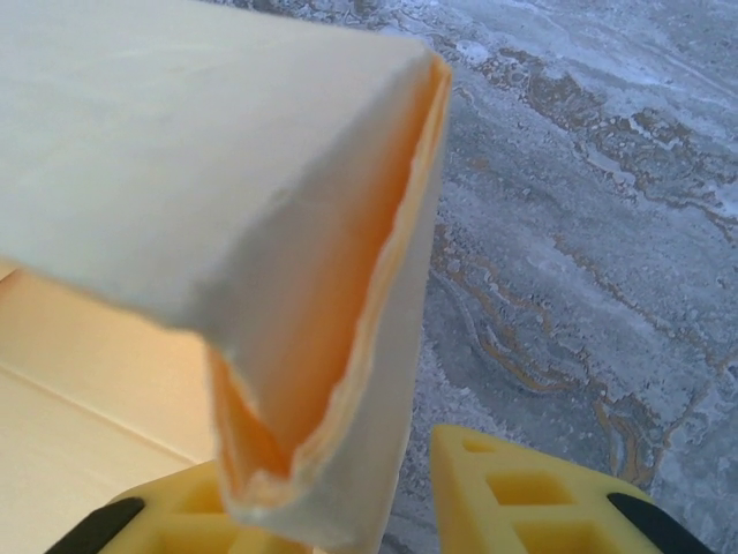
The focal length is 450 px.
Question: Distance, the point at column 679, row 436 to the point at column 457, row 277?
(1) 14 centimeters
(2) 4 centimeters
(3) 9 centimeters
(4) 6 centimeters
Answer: 3

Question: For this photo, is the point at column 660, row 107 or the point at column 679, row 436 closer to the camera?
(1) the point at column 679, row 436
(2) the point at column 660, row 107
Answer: 1

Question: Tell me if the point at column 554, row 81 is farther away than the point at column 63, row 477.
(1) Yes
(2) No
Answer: 1

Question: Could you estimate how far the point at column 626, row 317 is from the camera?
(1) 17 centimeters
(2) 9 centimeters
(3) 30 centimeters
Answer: 1

